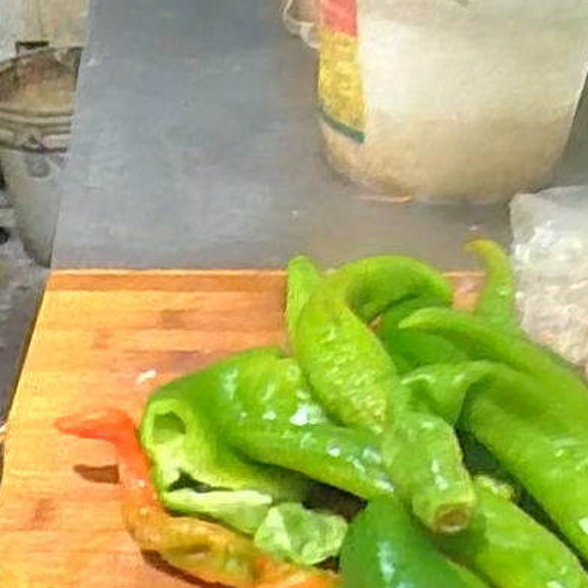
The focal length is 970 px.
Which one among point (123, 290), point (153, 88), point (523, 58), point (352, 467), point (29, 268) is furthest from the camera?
point (29, 268)

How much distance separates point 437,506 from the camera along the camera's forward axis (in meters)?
0.38

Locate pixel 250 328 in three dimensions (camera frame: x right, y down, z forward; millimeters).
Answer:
(-26, 20, 578)

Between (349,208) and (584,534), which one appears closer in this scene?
(584,534)

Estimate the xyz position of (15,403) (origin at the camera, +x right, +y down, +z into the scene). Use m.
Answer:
(-0.150, 0.059, 0.517)

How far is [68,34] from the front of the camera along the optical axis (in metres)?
1.90

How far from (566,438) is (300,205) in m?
0.35

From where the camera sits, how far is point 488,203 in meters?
0.74

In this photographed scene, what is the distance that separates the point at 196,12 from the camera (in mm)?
1061

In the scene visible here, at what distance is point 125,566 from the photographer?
0.44m

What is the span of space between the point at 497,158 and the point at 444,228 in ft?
0.21

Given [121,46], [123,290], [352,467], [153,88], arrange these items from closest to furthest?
[352,467] → [123,290] → [153,88] → [121,46]

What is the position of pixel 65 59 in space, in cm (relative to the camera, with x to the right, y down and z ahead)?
(-46.5, -47.7, 195.6)

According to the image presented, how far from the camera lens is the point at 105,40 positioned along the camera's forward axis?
102.3 cm

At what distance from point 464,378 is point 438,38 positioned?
0.33 meters

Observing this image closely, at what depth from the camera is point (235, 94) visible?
0.88 metres

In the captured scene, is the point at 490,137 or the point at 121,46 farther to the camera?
the point at 121,46

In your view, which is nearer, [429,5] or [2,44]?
[429,5]

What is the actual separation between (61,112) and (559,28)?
49.27 inches

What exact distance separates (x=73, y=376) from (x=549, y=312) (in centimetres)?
27.7

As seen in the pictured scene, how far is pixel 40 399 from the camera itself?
1.709ft

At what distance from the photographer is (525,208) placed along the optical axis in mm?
675

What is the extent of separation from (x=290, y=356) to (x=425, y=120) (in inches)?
11.20
